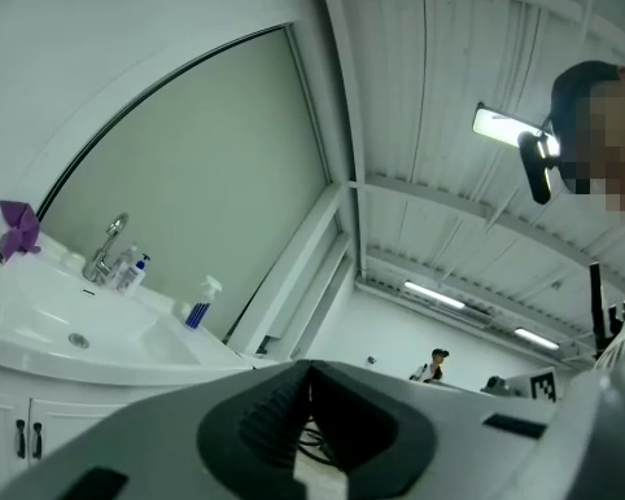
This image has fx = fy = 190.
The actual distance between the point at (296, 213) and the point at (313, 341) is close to 222.0cm.
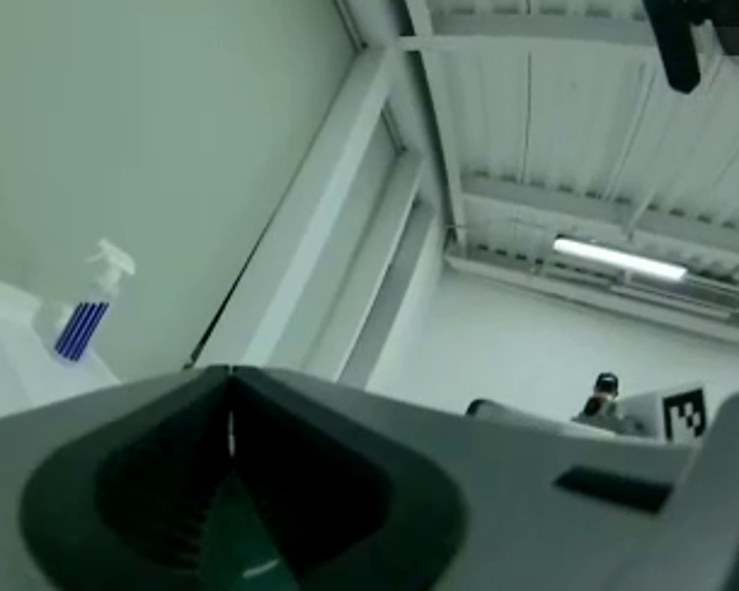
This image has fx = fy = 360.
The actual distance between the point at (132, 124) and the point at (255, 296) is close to 86.1cm.
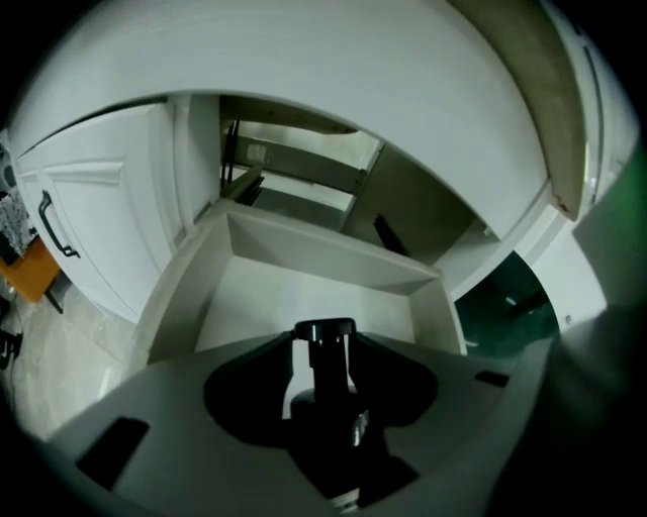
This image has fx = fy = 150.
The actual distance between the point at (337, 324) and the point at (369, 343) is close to 2.2cm.
